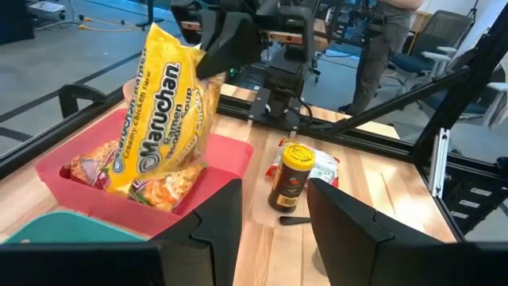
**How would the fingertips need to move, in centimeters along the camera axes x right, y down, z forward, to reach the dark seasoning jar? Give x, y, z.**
(3.9, 2.6, 26.7)

